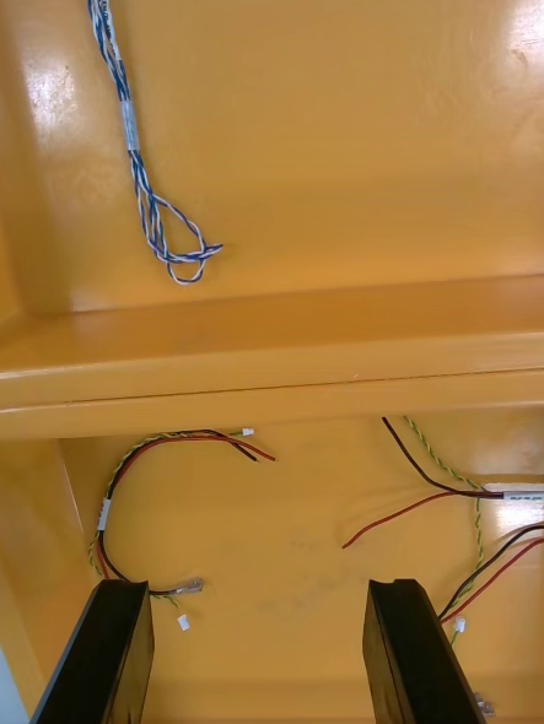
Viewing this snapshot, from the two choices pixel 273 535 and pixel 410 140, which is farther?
pixel 273 535

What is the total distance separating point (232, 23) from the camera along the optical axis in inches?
7.55

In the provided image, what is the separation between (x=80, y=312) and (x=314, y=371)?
12.9 cm

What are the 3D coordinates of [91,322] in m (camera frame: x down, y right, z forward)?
(-0.019, -0.085, 0.226)

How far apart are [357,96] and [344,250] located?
6.4 cm

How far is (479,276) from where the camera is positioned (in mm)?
227

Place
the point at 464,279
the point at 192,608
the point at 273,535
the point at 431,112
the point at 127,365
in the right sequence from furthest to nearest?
1. the point at 192,608
2. the point at 273,535
3. the point at 464,279
4. the point at 431,112
5. the point at 127,365

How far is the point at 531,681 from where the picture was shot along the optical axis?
321 mm

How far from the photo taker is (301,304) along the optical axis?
220 millimetres

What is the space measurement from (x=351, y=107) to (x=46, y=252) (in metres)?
0.153

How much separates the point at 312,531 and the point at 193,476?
0.077 m

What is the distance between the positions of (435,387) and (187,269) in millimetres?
123

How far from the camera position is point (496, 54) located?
194 mm

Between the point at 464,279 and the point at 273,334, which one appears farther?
the point at 464,279

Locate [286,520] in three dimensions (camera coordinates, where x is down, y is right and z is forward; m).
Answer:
(0.091, 0.008, 0.279)

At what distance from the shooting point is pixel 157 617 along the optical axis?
12.21 inches

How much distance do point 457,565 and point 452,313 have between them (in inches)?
6.78

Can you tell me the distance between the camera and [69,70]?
0.199 metres

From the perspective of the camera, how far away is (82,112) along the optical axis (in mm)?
205

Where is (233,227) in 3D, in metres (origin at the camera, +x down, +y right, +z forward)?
(-0.062, -0.017, 0.221)

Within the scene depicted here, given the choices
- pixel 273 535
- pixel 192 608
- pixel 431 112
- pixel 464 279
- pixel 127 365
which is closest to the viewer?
pixel 127 365

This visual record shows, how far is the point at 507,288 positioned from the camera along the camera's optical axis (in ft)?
0.706

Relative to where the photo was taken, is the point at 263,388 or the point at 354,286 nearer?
the point at 263,388
